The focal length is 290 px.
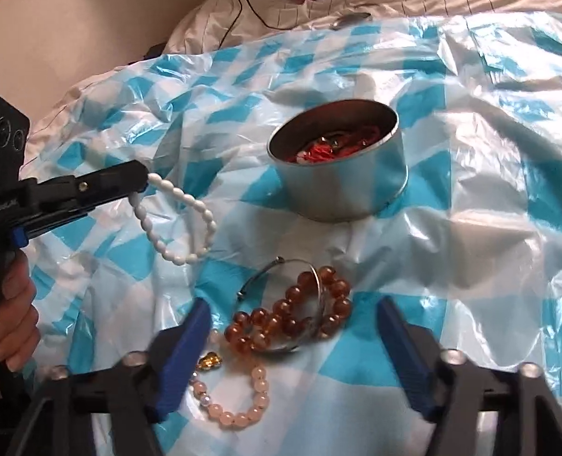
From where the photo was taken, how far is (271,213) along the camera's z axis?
0.706 feet

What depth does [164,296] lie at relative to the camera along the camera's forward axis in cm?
19.5

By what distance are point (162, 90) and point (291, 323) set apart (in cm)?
53.8

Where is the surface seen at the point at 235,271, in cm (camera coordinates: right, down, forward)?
(-3.2, 3.0, 19.8)

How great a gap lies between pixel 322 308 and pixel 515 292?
10.7cm

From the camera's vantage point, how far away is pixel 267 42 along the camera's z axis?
0.576 m

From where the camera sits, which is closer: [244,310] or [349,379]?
[349,379]

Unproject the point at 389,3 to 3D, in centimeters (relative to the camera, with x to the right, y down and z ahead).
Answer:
(25.4, -55.0, 49.4)

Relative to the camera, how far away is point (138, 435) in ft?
0.147

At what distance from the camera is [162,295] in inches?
7.70

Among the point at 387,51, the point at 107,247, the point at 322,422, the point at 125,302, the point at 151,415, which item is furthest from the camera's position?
the point at 387,51

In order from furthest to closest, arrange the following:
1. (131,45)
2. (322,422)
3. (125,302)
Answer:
1. (131,45)
2. (125,302)
3. (322,422)

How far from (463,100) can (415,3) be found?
504mm

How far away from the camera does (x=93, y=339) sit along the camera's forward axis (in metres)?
0.179

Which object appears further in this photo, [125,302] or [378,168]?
[125,302]

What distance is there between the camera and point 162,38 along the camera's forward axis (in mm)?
790

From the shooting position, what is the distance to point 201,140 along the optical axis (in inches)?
12.05

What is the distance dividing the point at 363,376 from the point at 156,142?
0.443m

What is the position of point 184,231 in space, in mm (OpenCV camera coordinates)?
(-91, 3, 258)

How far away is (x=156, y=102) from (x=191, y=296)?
44.0cm

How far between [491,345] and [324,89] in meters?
0.306

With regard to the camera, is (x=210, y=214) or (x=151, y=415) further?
(x=210, y=214)

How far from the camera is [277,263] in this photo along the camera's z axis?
18.5 cm
